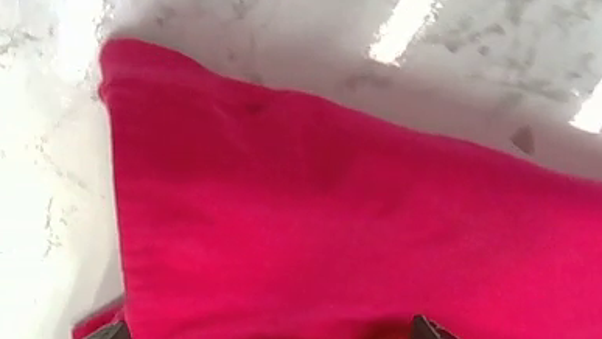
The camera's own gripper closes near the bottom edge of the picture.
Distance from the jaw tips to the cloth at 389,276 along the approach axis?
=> 5.6cm.
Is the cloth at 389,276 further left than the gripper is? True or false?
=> False.
